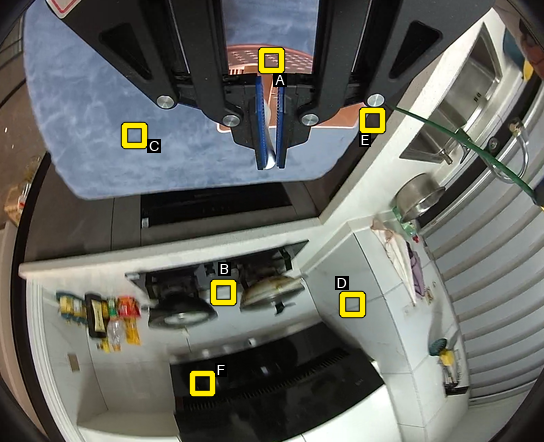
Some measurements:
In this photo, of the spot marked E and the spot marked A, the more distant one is the spot marked E.
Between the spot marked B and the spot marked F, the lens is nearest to the spot marked F.
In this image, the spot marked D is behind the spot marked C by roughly 63 centimetres.
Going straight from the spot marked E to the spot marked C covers 59 centimetres.
